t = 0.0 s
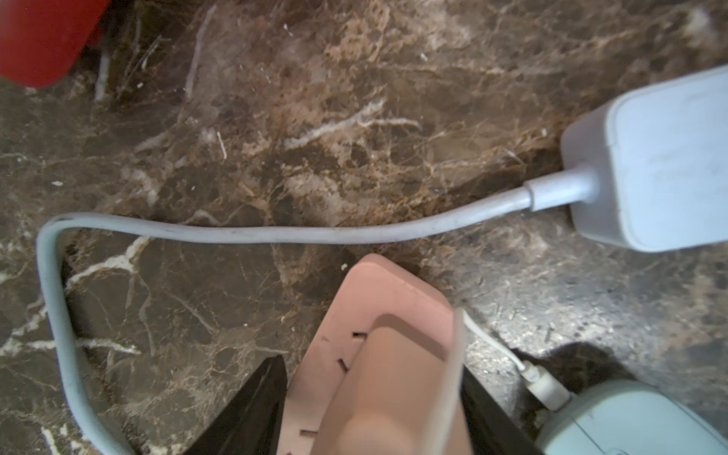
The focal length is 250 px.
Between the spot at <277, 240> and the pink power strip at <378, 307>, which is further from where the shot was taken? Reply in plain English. The spot at <277, 240> is further.
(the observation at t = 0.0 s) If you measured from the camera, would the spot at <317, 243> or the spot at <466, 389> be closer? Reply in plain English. The spot at <466, 389> is in front.
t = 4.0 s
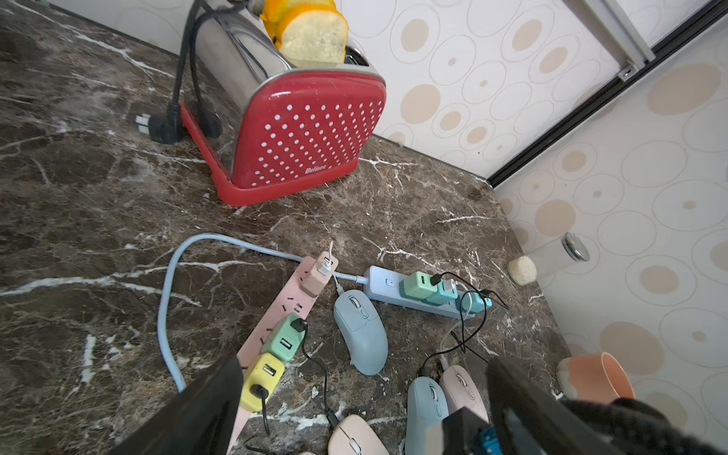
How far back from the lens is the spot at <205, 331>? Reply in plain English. About 0.287 m from the camera.
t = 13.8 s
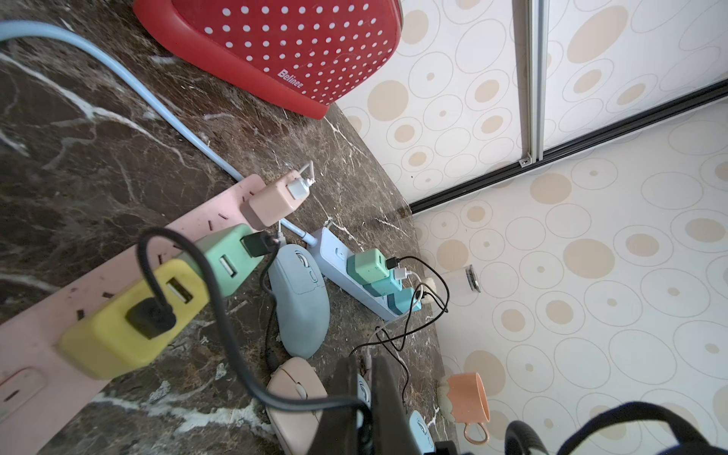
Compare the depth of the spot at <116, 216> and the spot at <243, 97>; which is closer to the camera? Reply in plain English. That's the spot at <116, 216>.
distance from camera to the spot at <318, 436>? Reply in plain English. Around 0.061 m.
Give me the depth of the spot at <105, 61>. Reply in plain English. Roughly 0.176 m.
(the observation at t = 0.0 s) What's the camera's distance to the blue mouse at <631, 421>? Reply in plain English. It's 0.083 m away.
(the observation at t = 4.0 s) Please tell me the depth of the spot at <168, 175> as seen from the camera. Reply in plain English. It's 0.350 m away.
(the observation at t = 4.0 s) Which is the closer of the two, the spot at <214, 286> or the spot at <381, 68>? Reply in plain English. The spot at <214, 286>.
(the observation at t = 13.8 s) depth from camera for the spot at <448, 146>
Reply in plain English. Roughly 0.789 m from the viewpoint.
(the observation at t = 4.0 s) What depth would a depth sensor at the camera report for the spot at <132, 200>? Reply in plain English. About 0.314 m from the camera.
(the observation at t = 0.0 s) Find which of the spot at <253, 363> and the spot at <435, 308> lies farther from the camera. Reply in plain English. The spot at <253, 363> is farther.
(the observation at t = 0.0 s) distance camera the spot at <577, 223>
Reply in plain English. 0.096 m.
